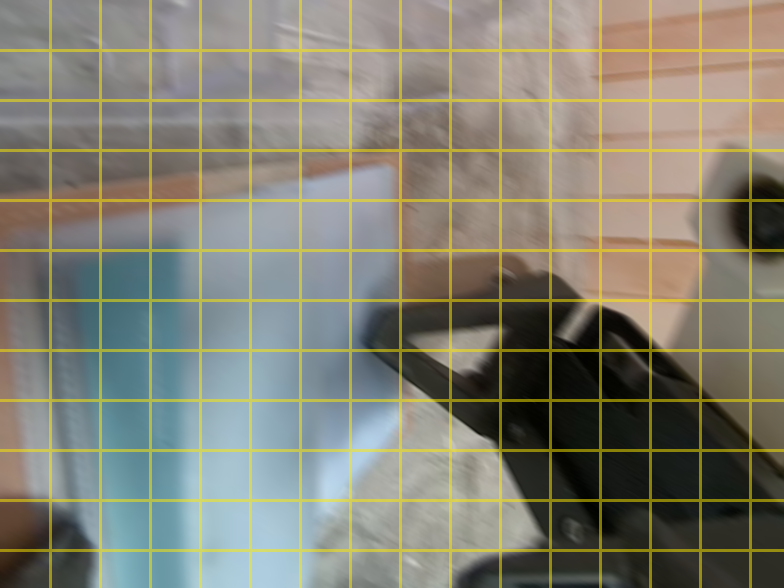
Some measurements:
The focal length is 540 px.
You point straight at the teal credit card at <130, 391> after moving 4.3 centimetres to the left and 1.4 centimetres up.
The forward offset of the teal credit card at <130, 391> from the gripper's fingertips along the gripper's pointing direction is 1.9 centimetres.
